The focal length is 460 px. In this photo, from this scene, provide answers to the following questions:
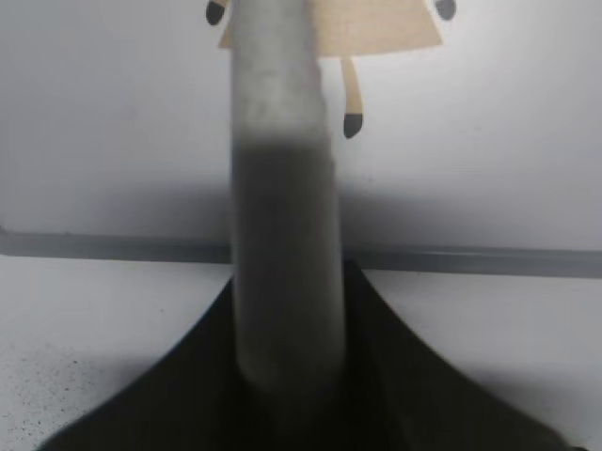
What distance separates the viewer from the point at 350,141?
0.417 ft

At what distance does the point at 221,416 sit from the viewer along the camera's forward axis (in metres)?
0.066

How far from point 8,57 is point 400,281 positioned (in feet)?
0.441

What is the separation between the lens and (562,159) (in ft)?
0.395

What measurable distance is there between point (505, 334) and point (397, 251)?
4.1cm

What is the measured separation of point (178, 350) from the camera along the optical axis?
8.1 cm

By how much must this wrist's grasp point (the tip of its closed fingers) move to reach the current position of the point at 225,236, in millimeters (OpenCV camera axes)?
(-22, -17, 17)

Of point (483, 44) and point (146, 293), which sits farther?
point (146, 293)

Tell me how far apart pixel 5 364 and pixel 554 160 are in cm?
19.0

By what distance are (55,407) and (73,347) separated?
0.026 metres

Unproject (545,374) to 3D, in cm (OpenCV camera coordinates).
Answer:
(7.1, 4.9, 13.6)

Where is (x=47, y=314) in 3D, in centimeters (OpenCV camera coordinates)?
(-8.7, 3.6, 15.9)

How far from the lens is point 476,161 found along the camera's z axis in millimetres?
123

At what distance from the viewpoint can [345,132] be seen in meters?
0.127

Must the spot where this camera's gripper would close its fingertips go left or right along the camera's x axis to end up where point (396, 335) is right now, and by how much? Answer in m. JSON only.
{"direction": "right", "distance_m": 0.018}

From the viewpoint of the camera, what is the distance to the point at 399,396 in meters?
0.067

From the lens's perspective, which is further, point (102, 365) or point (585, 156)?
point (102, 365)

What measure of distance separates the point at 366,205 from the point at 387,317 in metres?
0.044

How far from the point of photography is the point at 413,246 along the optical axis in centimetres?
13.0

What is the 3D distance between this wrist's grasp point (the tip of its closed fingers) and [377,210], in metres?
0.034

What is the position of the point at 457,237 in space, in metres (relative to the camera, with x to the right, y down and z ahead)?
(0.043, 0.008, 0.128)

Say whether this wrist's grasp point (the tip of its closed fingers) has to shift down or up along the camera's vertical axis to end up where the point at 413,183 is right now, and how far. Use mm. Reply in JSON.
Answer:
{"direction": "up", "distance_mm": 32}

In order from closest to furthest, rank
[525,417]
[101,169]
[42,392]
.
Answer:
[525,417]
[101,169]
[42,392]

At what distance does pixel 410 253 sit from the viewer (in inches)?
5.17

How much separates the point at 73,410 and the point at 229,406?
121 mm

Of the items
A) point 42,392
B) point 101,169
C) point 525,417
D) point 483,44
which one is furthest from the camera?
point 42,392
